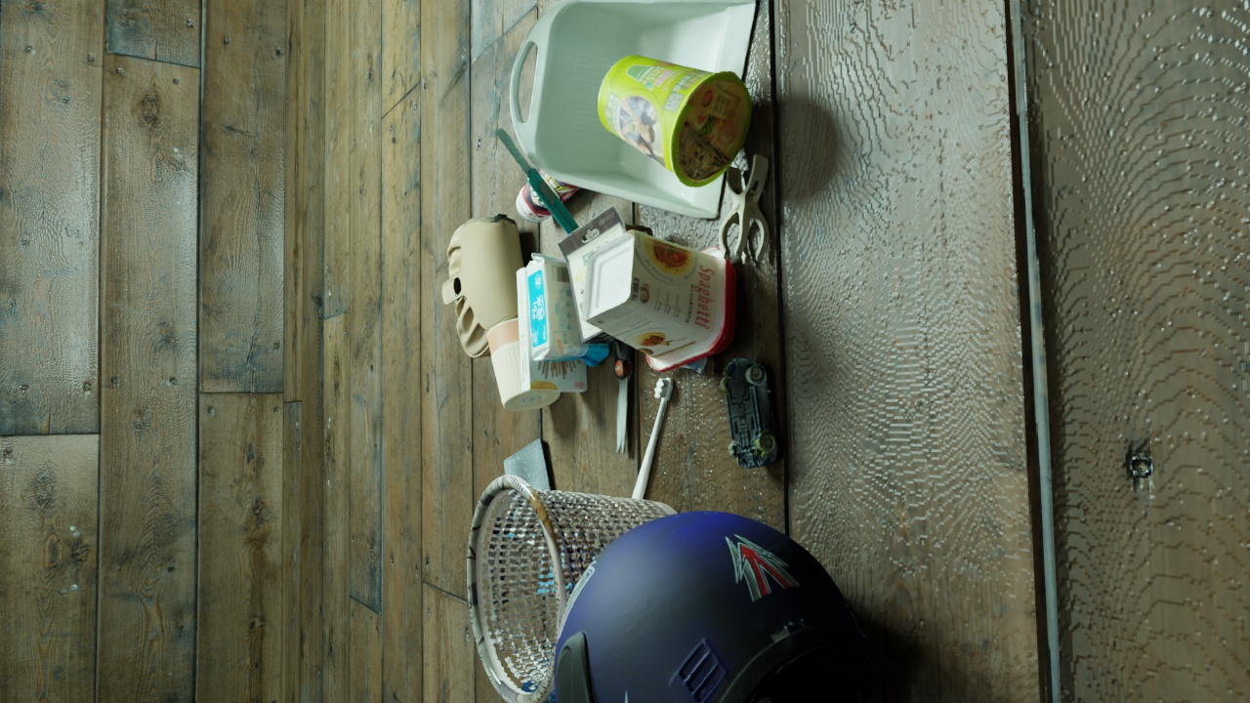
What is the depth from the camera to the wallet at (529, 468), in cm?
126.3
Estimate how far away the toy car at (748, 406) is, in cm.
84.5
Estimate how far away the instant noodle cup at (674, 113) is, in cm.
87.5
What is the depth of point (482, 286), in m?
1.253
